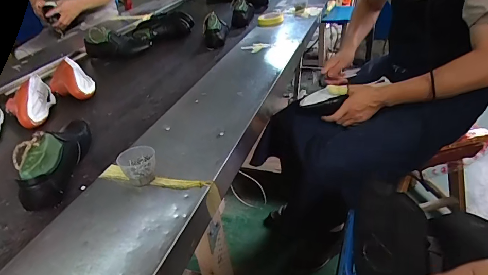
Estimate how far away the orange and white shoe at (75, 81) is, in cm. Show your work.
Edges: (54, 71), (93, 94)
Real size parallel to the image plane ≈ 14.1 cm
Apparent size = √((93 − 54)² + (94 − 71)²) = 45 px
Focal length ≈ 340 px
Depth = focal length × real size ÷ apparent size = 340 × 14.1 ÷ 45 = 106.5 cm
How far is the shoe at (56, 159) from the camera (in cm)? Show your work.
Edges: (39, 131), (39, 210)
Real size parallel to the image plane ≈ 16.3 cm
Apparent size = 210 − 131 = 79 px
Depth = focal length × real size ÷ apparent size = 340 × 16.3 ÷ 79 = 70.2 cm
